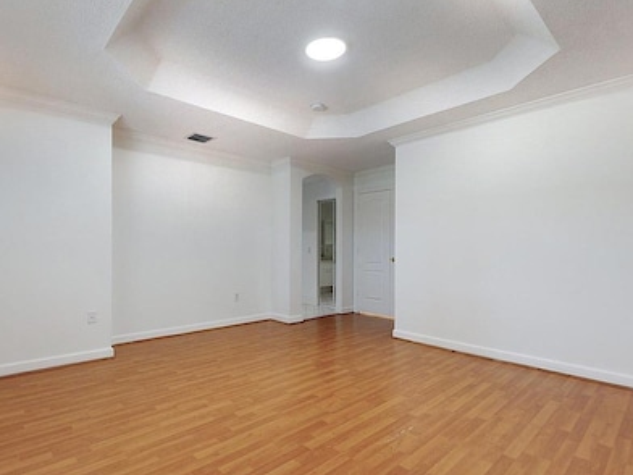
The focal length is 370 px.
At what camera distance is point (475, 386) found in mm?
2984

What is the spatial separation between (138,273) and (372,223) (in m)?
3.66

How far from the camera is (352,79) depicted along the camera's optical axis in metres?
3.42

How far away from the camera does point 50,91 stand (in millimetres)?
2978

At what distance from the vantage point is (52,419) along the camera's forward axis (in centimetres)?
214

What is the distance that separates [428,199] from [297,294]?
228 centimetres

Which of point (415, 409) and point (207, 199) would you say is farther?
point (207, 199)

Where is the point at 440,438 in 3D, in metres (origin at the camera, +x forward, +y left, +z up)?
(2.14, -0.68, -1.15)

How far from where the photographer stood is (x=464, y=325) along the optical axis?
13.0 feet

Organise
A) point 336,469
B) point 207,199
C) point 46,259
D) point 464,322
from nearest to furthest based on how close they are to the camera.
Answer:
point 336,469
point 46,259
point 464,322
point 207,199

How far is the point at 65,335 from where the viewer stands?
3.17 m

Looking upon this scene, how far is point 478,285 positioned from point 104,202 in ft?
12.5

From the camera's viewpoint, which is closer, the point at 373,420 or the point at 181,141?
the point at 373,420

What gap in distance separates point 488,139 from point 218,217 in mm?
3285

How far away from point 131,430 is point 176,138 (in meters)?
3.28

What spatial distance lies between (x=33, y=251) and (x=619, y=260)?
484cm

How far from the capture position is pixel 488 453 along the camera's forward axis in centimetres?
201

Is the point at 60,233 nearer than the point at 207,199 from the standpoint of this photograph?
Yes

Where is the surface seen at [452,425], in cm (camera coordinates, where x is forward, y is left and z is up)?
(231, -81, -115)

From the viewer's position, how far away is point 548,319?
3.46m

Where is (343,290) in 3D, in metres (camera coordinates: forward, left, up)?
(6.31, -0.40, -0.90)

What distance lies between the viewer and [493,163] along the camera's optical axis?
385 centimetres

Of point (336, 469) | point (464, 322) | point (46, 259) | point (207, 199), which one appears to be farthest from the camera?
point (207, 199)
